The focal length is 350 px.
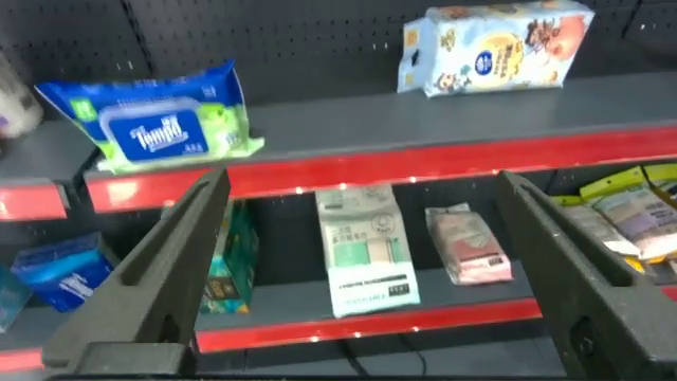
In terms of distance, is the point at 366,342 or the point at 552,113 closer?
the point at 552,113

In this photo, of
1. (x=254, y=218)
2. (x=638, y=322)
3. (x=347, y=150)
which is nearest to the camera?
(x=638, y=322)

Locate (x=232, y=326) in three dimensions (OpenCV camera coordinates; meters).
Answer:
(-0.206, 0.258, 0.690)

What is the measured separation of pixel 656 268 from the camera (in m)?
0.726

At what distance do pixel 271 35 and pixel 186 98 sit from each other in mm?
309

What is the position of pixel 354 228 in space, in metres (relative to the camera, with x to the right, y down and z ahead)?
(0.039, 0.064, 0.712)

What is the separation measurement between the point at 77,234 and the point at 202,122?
640 millimetres

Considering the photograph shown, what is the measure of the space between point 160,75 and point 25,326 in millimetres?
654

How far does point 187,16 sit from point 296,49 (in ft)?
0.617

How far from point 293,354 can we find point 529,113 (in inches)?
34.13

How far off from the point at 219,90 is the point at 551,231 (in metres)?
0.339

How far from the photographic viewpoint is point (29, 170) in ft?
1.419

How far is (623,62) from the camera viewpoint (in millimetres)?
539

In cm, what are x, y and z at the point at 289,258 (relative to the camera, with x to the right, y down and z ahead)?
(-10.6, 14.1, 78.8)

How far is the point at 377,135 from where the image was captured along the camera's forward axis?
0.426 m

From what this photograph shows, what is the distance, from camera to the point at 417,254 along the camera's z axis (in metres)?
0.778

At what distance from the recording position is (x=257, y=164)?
409 mm

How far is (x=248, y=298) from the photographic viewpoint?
709 millimetres

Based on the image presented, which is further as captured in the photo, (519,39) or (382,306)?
(382,306)

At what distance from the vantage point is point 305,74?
59.4cm

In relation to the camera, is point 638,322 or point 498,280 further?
point 498,280

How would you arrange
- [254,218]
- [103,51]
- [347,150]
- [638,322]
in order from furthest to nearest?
[254,218], [103,51], [347,150], [638,322]

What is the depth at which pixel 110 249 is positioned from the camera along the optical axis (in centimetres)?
74.0
